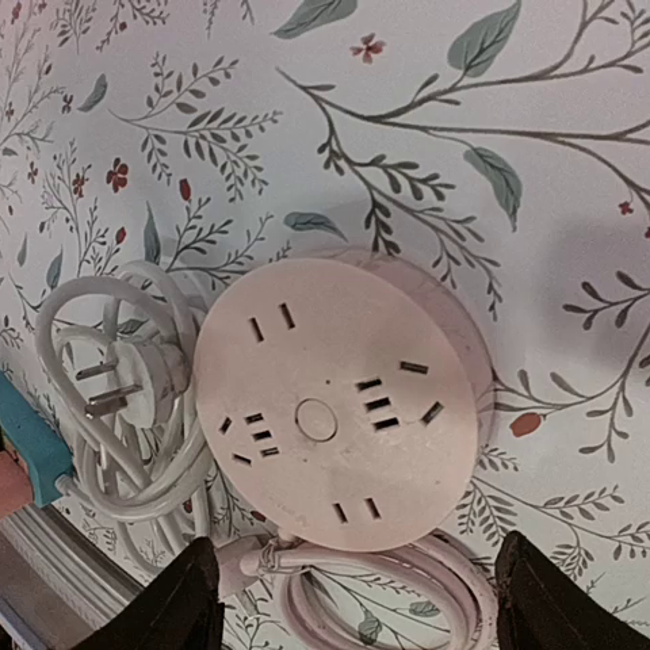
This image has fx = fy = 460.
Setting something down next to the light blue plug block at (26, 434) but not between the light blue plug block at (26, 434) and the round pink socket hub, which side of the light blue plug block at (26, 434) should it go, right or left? left
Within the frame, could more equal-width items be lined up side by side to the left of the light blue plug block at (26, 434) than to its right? no
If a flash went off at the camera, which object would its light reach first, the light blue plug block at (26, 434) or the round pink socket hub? the round pink socket hub
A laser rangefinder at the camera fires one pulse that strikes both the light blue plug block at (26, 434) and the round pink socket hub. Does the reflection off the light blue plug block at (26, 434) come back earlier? no
